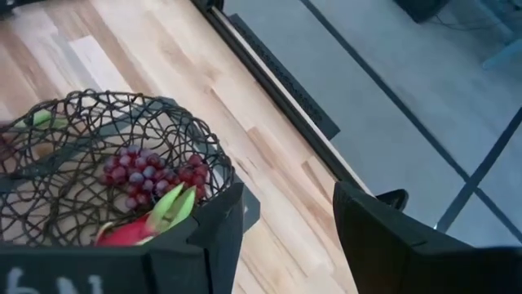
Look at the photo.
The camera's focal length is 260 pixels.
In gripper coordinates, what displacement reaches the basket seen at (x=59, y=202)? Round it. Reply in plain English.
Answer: Using the gripper's own axes, the move from the fingertips to the basket seen at (x=59, y=202) is 32 cm to the left, 16 cm down and 24 cm forward.
